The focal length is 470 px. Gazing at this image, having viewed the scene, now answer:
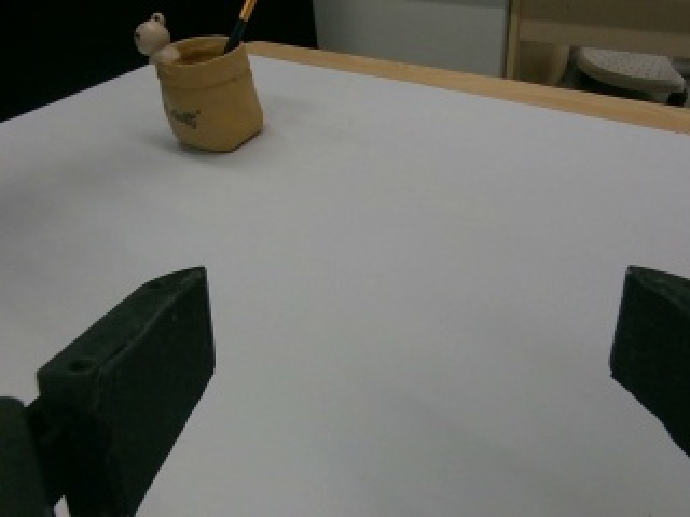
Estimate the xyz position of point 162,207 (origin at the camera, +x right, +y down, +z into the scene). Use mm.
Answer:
(-134, -37, 352)

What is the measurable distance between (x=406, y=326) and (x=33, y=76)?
107.3 cm

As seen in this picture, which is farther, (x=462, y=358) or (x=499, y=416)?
(x=462, y=358)

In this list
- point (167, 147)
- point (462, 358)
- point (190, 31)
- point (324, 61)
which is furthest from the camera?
point (190, 31)

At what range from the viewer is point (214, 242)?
0.311m

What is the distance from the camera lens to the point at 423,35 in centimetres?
148.3

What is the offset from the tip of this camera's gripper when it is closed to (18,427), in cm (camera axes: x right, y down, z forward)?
(-5.5, 1.2, -5.3)

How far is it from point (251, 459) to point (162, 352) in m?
0.136

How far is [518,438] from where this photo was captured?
7.30 inches

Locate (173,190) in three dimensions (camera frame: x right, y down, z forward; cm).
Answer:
(-13.2, -5.3, 37.0)

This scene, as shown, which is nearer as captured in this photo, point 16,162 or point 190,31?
point 16,162

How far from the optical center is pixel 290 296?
0.867 feet

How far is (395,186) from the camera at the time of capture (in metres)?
0.336

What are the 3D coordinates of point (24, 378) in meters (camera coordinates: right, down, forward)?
(-0.162, 0.061, 0.243)

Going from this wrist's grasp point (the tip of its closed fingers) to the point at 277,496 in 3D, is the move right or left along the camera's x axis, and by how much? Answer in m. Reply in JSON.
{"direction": "left", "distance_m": 0.041}

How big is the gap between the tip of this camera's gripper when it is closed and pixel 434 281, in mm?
152

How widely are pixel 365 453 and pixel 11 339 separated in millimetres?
210

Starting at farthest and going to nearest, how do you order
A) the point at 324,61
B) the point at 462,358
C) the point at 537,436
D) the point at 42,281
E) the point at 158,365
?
the point at 324,61 → the point at 42,281 → the point at 462,358 → the point at 537,436 → the point at 158,365

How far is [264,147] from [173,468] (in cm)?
28.0

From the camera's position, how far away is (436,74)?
538 mm

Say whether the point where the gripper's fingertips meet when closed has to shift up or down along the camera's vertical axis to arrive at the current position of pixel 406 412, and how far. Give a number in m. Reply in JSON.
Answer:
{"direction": "down", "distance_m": 0.058}

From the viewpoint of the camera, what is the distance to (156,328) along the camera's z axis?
0.076m

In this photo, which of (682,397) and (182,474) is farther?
(182,474)

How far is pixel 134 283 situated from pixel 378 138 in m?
0.221

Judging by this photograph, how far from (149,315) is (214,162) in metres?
0.342

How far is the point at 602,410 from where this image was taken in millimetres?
189

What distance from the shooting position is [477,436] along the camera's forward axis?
0.189 meters
